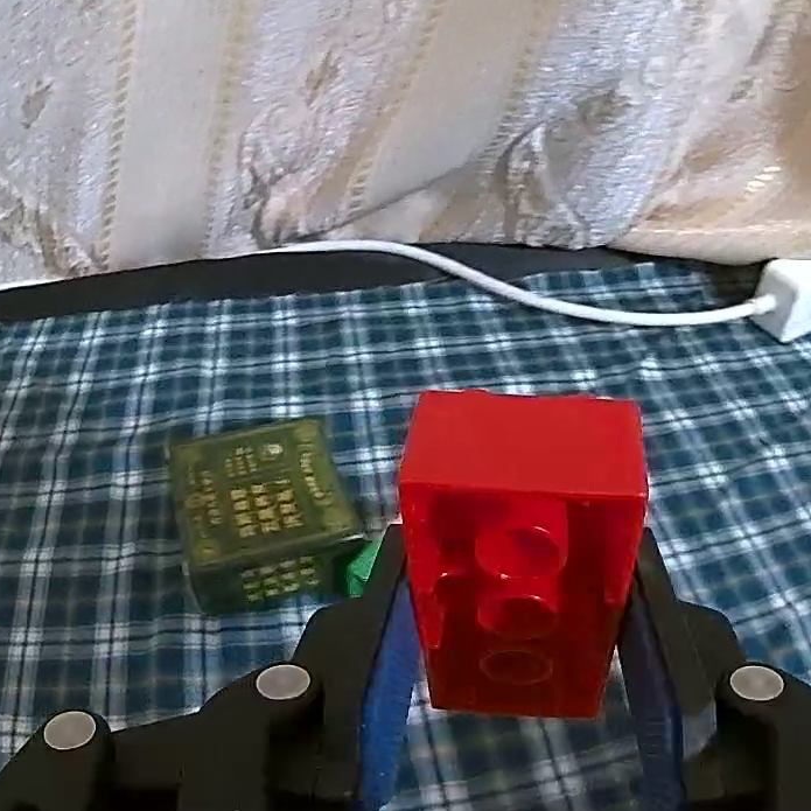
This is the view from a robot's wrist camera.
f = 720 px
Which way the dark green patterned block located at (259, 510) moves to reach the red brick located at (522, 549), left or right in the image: right.
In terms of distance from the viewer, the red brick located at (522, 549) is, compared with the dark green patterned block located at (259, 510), closer.
